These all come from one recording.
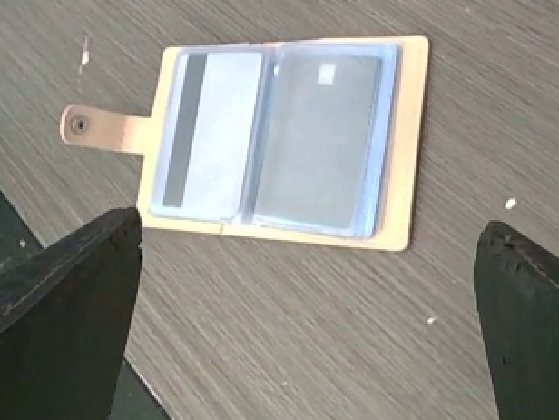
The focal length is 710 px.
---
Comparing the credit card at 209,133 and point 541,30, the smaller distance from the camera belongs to point 541,30.
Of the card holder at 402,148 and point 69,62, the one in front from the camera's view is the card holder at 402,148.
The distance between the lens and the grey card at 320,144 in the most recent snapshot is three hundred forty-six millimetres.
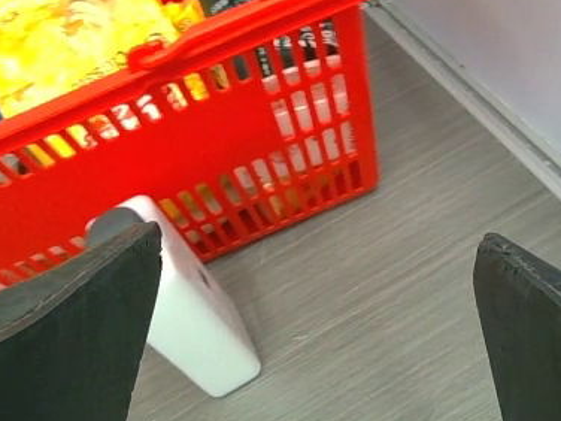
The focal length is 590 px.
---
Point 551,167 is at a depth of four hundred eighty-four millimetres.
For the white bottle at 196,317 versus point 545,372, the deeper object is the white bottle at 196,317.
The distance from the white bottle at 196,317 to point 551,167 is three hundred twenty-one millimetres.
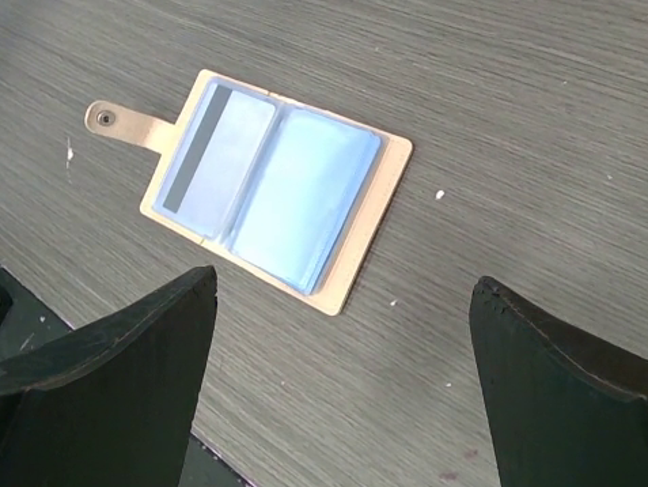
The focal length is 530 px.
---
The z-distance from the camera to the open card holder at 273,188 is three hundred seven millimetres.
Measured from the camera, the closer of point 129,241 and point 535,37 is point 535,37.
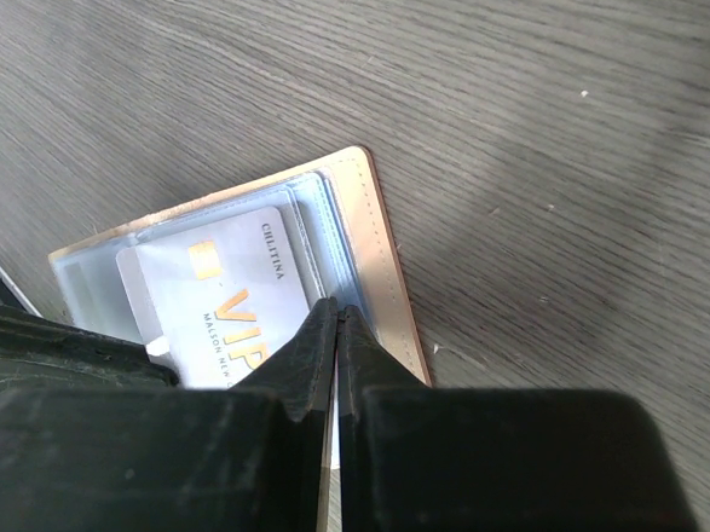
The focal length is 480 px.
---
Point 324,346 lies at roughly one hundred five millimetres from the camera.
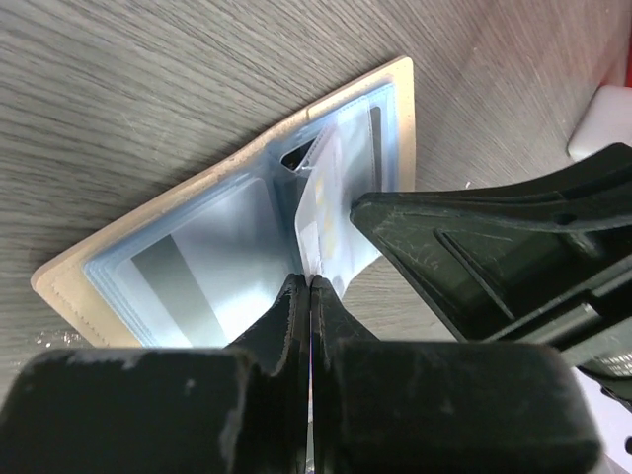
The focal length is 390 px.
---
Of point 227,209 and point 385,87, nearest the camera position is point 227,209.
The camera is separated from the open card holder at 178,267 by one hundred thirty-three millimetres.
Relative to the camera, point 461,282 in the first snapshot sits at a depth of three hundred eleven millimetres.
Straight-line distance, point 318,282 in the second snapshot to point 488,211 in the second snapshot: one hundred fifty-five millimetres.
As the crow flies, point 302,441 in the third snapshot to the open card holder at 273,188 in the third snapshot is one hundred forty millimetres.
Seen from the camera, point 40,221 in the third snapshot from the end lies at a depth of four hundred millimetres.
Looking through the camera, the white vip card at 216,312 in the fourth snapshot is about one hundred forty-nine millimetres away.
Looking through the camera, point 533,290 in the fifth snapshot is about one hundred fifty-seven millimetres away.
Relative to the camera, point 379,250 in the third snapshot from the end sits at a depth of two hundred eighty-eight millimetres.
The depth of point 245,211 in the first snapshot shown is three hundred fifty-nine millimetres.
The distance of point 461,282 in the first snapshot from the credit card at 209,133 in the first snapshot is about one hundred fifty-two millimetres.
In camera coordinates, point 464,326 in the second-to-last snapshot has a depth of one hundred thirty-four millimetres.
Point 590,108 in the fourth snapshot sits one hundred three millimetres from the camera.
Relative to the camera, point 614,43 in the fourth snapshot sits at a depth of ninety-seven millimetres.
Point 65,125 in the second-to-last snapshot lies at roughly two hundred forty-three millimetres from the camera.
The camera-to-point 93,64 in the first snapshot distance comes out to four hundred thirty-nine millimetres.
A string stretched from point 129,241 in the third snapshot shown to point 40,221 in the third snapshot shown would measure ninety millimetres.
